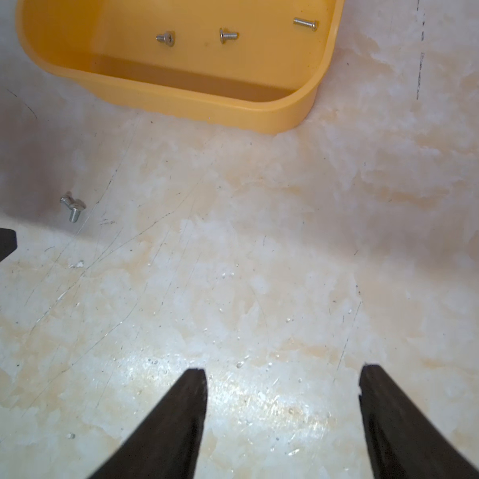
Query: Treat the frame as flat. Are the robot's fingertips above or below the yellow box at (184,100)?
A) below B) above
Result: A)
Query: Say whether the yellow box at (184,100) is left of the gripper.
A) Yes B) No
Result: A)
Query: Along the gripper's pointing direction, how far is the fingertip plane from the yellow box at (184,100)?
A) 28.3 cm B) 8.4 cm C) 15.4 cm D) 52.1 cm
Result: C)
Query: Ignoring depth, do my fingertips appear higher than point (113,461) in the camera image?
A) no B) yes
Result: B)
